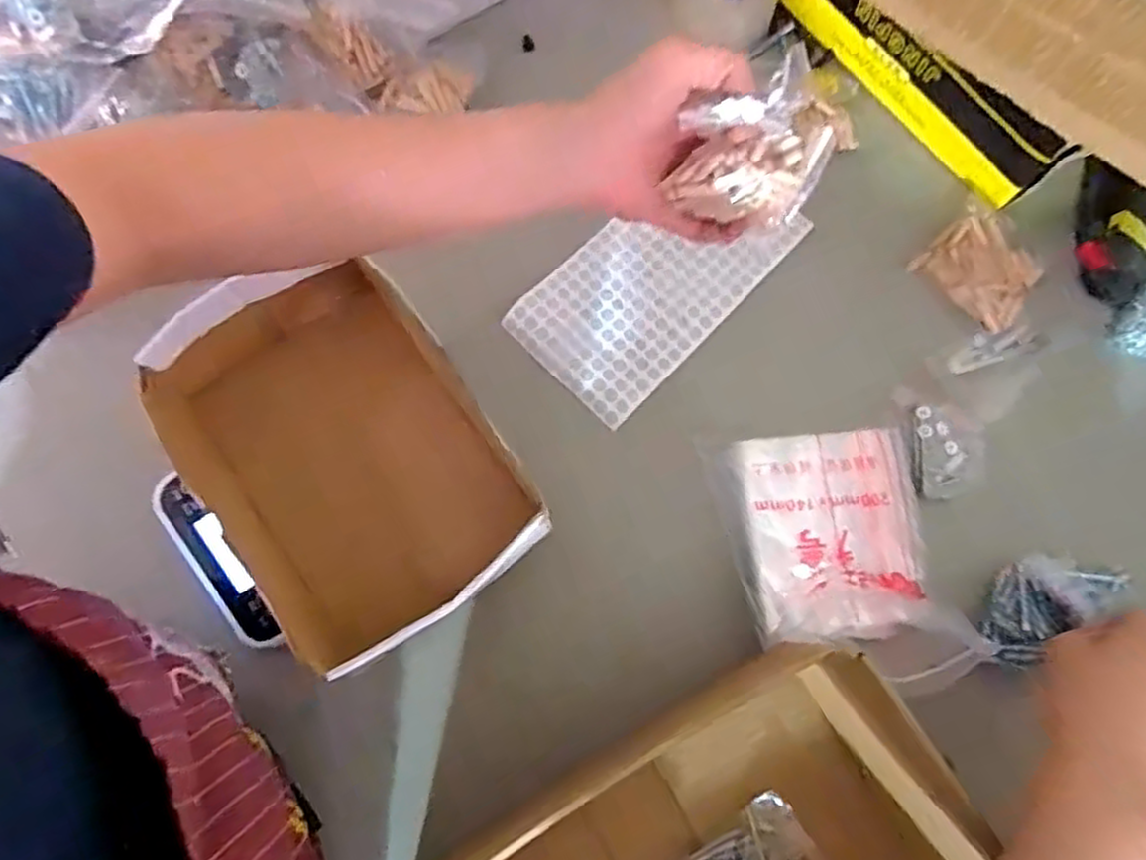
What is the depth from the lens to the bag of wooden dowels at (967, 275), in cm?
57.3
